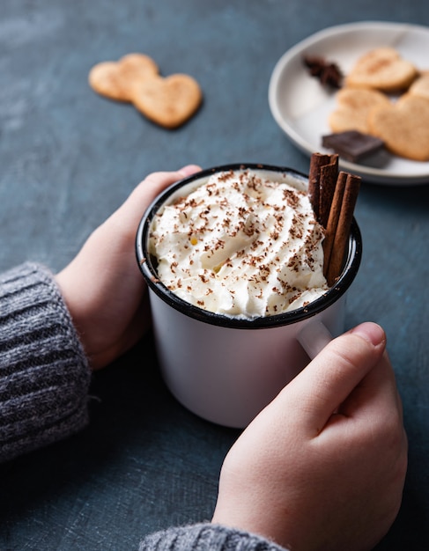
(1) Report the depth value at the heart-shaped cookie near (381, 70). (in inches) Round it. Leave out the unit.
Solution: 22
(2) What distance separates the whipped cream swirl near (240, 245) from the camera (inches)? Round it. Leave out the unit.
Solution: 14
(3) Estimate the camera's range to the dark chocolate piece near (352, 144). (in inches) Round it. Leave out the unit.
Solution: 20
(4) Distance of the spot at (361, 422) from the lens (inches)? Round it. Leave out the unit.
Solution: 14
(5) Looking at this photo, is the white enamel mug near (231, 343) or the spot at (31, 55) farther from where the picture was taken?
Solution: spot at (31, 55)
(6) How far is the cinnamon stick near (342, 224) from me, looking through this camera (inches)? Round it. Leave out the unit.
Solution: 14
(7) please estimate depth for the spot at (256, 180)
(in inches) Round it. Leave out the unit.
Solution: 15
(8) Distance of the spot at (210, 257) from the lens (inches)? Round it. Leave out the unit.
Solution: 14
